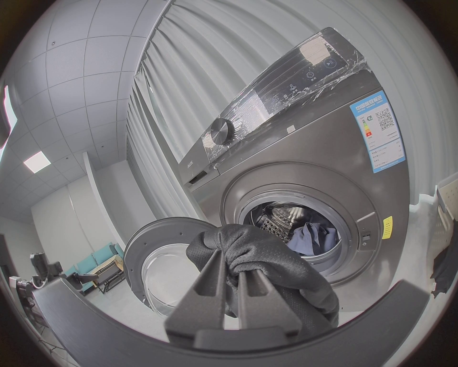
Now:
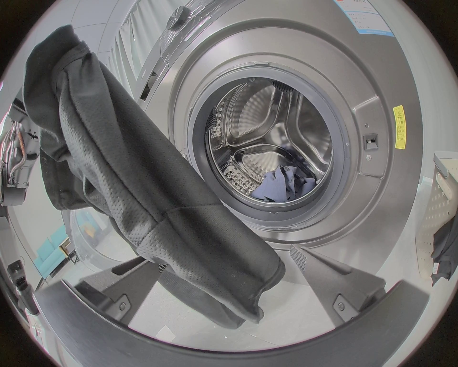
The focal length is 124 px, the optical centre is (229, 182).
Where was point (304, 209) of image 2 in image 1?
[326, 265]
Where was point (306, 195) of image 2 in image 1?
[326, 252]
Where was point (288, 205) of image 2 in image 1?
[315, 260]
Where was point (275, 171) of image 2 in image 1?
[303, 228]
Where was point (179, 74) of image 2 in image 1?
[229, 183]
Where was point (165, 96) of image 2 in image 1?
[216, 192]
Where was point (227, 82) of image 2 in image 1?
[272, 201]
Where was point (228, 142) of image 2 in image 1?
hidden
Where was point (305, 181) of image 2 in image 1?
[327, 232]
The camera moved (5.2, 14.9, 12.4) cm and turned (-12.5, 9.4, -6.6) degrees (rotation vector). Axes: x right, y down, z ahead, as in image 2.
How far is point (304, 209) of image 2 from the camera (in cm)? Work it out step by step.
In image 1: (326, 265)
Lens distortion: too large to triangulate
Depth ≈ 22.8 cm
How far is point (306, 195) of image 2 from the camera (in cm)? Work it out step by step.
In image 1: (326, 252)
Lens distortion: too large to triangulate
Depth ≈ 26.6 cm
